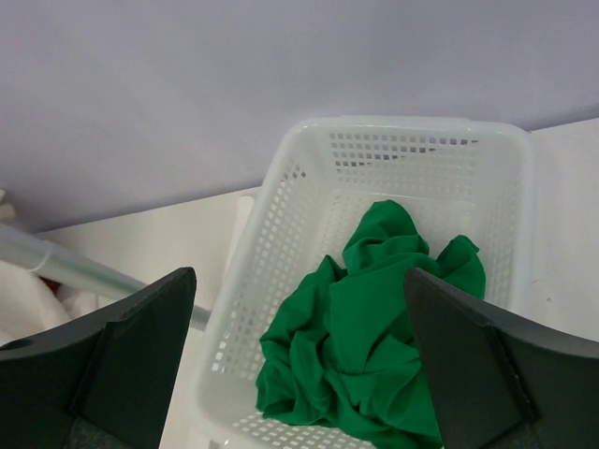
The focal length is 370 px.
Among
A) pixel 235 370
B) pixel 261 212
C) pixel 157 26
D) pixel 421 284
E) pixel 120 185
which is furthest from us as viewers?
pixel 120 185

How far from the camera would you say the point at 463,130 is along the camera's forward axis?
369mm

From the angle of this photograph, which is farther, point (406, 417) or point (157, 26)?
point (157, 26)

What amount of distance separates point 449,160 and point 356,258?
166 mm

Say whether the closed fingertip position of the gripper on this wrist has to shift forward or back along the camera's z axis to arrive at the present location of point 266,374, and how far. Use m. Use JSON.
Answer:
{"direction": "forward", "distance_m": 0.168}

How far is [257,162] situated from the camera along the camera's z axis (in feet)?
1.67

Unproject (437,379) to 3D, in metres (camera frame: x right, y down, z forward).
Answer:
(0.042, 0.048, 0.115)

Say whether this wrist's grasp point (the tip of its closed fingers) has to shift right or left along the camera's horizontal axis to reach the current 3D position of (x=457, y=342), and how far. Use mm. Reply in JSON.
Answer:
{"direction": "right", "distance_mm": 44}

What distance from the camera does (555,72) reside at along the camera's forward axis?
38.5 centimetres

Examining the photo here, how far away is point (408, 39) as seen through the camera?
348 mm

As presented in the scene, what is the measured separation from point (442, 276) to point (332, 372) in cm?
14.9

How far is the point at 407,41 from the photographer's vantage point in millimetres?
349

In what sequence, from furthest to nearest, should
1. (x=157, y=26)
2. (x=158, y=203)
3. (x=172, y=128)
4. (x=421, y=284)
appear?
1. (x=158, y=203)
2. (x=172, y=128)
3. (x=157, y=26)
4. (x=421, y=284)

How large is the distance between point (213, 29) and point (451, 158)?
27.6 cm

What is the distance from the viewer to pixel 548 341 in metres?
0.07

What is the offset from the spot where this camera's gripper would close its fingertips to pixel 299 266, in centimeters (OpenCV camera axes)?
(-0.2, 2.7, 30.5)

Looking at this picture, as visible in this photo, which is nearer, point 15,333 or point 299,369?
point 299,369

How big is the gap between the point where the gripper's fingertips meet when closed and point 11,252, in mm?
201

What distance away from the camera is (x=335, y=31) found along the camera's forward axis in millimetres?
338

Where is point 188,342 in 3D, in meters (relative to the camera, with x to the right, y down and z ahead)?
(-0.148, 0.147, 0.471)

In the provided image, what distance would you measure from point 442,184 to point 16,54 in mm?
465

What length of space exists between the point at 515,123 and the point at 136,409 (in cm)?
50.1

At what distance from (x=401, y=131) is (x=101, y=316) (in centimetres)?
36.8

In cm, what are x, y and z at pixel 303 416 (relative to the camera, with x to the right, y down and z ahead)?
(0.0, 15.4, 29.8)

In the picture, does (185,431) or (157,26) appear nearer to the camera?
(157,26)

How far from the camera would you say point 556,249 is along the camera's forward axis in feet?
1.27

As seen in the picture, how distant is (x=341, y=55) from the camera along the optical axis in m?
0.36
